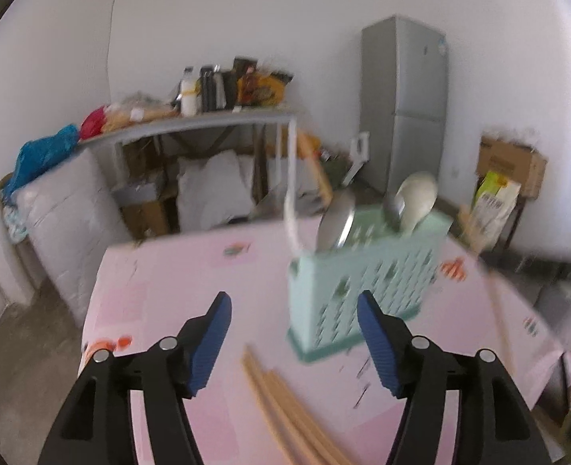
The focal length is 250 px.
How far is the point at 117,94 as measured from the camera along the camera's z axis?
1.69 metres

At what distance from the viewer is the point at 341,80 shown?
6.555 ft

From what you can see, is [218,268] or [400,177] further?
[400,177]

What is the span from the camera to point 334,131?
224.8 cm

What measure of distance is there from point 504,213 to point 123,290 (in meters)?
1.70

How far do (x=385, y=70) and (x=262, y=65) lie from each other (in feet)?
3.54

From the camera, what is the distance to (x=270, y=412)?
0.19 m

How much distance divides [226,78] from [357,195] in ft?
4.84

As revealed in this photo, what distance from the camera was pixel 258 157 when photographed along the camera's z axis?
1.73 meters

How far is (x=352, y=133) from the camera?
2284 millimetres

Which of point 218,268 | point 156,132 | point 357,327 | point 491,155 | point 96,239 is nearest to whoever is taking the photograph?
point 357,327

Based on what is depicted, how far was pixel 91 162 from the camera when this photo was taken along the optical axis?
743 millimetres

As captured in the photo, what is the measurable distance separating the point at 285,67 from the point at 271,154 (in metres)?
0.89

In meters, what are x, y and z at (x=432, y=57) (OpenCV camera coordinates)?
(1.255, -1.532, 1.432)

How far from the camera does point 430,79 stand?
154.0cm

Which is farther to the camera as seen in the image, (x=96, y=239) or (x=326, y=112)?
(x=326, y=112)

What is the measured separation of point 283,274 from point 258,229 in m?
0.16

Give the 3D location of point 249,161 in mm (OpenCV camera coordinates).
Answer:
(-244, -473, 1590)

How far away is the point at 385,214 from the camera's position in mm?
254

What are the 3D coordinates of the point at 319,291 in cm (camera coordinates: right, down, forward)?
(2.8, 4.9, 19.6)

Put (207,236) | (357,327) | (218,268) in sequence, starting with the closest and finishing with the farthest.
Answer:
1. (357,327)
2. (218,268)
3. (207,236)

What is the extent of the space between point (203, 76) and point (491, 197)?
171.4 centimetres

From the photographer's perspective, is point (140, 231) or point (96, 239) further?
point (140, 231)
